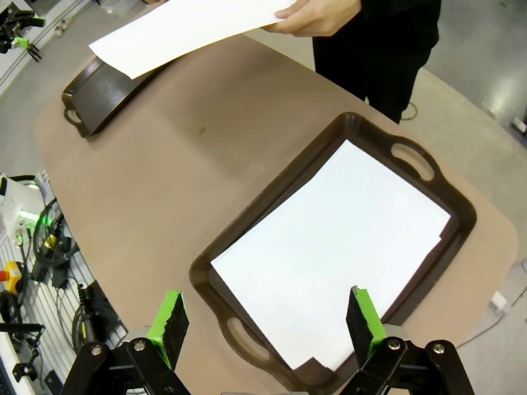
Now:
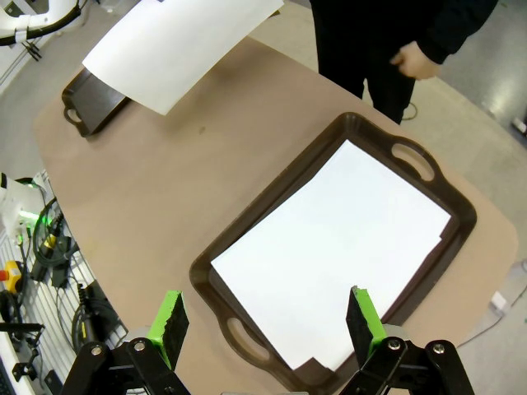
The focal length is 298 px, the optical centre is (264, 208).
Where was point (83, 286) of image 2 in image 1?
[83, 287]
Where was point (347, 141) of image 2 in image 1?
[346, 141]
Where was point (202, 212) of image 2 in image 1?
[202, 212]
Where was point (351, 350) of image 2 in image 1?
[351, 350]
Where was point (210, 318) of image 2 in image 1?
[210, 318]
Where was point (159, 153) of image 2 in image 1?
[159, 153]
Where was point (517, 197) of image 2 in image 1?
[517, 196]
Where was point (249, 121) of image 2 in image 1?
[249, 121]
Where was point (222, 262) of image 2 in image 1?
[222, 262]
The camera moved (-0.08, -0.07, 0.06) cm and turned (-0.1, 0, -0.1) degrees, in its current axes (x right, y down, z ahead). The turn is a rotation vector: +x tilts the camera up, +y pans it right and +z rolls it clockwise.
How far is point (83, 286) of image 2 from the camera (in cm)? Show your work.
In image 1: (83, 287)
Lens distortion: too large to triangulate
Depth ≈ 67.4 cm
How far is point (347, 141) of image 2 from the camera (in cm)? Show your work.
In image 1: (346, 141)
Lens distortion: small
Without the rotation = (346, 141) rotated by (0.1, 0, 0.1) degrees = (346, 141)
Disparity in x = 346 - 347 = -1 px, too small to triangulate
Depth ≈ 49.4 cm
